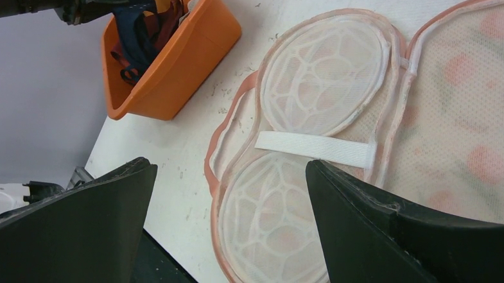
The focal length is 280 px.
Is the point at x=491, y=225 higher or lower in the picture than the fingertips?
lower
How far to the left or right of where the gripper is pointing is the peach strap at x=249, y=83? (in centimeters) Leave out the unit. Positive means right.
+2.4
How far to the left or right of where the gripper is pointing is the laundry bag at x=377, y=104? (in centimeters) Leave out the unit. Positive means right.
+13.5
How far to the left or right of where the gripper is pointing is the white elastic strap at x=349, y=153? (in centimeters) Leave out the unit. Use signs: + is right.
+10.9
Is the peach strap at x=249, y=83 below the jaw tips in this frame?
no
